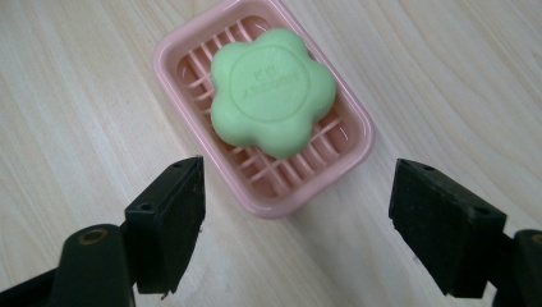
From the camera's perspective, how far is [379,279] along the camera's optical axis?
6.59 inches

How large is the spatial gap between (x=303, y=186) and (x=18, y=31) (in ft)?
0.734

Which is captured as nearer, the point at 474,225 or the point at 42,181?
the point at 474,225

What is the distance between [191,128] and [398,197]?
10.5cm

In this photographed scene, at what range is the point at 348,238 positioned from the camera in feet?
0.560

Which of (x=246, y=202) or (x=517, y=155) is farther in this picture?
(x=517, y=155)

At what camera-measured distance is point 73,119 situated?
7.23 inches

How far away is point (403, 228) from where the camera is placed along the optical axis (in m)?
0.090

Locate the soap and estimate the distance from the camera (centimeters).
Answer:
[271,90], 12.8 centimeters

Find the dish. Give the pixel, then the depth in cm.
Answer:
(353,150), 14.5 cm

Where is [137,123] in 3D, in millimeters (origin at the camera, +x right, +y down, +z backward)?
(-88, -20, -183)

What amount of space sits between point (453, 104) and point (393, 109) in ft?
0.130

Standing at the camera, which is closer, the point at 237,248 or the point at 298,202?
the point at 298,202

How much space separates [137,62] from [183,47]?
0.174 feet

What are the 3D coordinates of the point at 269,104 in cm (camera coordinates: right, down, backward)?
(0.0, -2.3, -12.7)

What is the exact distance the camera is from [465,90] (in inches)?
7.13

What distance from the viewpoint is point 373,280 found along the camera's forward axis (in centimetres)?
16.7

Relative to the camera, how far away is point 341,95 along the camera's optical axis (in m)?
0.149

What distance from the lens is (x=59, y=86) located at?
18.7 centimetres
